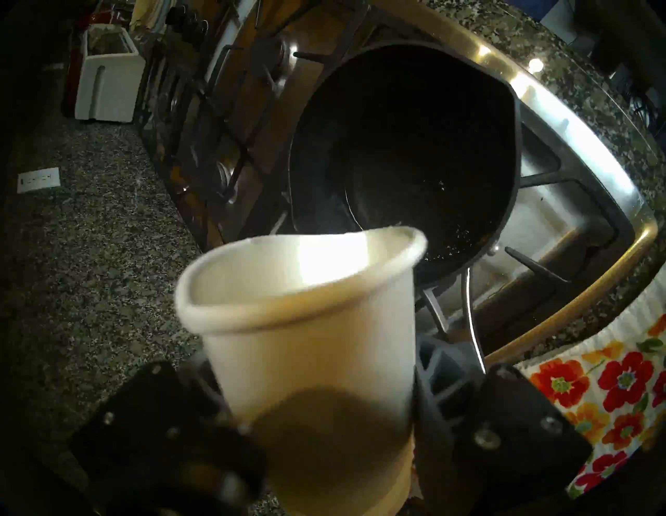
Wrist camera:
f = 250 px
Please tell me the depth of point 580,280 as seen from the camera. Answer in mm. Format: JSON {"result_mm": 168}
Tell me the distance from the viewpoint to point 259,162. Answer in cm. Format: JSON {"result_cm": 34.2}
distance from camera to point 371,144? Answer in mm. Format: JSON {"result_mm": 219}
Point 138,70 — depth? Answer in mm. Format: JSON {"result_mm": 565}
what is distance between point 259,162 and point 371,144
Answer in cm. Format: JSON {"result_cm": 18.7}
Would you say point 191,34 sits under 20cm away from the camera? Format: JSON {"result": false}
